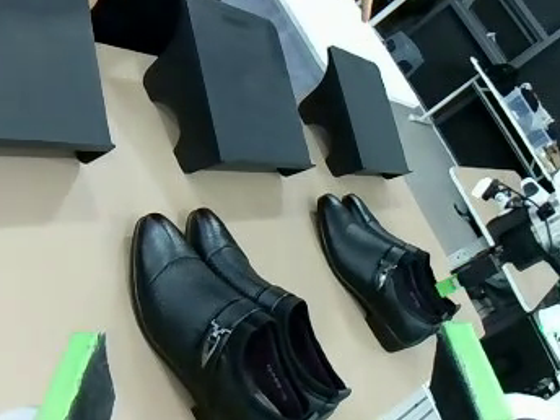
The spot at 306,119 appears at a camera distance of 1104 millimetres.
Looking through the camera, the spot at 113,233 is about 600 millimetres away.
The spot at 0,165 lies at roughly 528 millimetres from the camera.
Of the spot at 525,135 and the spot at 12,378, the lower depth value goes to the spot at 12,378.
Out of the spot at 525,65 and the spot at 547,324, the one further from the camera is the spot at 525,65.
